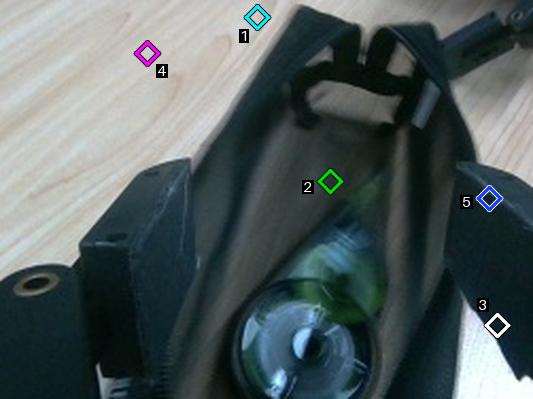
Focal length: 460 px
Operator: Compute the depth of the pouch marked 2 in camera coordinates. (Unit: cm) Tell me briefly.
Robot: About 21.5 cm.
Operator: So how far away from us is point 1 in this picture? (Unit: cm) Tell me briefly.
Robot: It's about 28.0 cm away.
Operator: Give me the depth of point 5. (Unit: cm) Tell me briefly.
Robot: It's about 8.4 cm away.
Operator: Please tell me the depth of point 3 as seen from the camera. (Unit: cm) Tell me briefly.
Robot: Close to 8.3 cm.
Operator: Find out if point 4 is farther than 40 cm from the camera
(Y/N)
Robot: N
